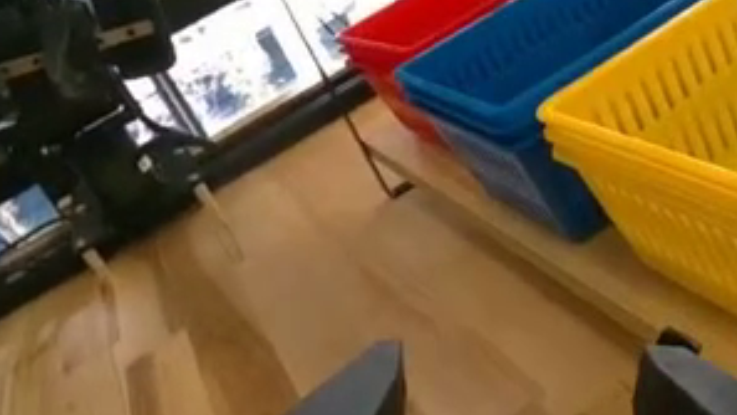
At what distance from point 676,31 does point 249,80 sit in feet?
10.71

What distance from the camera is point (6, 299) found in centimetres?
71.8

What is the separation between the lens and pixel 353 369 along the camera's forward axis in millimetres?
94

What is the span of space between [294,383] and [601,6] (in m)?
0.25

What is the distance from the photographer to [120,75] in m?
0.62

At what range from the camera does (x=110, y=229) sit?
0.71 meters

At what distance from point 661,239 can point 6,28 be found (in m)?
0.45

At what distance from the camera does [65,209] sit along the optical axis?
768 mm

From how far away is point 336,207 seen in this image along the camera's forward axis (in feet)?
1.88

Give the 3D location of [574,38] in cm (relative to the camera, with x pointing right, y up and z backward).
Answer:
(10.4, 8.5, -39.9)

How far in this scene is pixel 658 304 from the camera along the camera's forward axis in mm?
274

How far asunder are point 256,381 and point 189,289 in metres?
0.16

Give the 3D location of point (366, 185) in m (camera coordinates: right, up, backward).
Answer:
(0.000, 0.016, -0.583)

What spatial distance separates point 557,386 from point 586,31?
182 millimetres

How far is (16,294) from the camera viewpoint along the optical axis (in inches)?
28.30

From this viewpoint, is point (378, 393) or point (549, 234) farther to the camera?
point (549, 234)

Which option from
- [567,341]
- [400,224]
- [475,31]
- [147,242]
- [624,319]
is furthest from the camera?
[147,242]

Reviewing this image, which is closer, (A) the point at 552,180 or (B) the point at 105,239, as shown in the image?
(A) the point at 552,180

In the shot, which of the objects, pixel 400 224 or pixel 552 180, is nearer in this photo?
pixel 552 180

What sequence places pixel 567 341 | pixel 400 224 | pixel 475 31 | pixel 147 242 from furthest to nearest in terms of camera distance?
pixel 147 242
pixel 400 224
pixel 475 31
pixel 567 341

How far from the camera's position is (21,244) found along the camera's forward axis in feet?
2.69

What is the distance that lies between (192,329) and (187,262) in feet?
0.36

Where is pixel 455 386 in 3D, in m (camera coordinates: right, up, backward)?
(0.039, -0.079, -0.352)
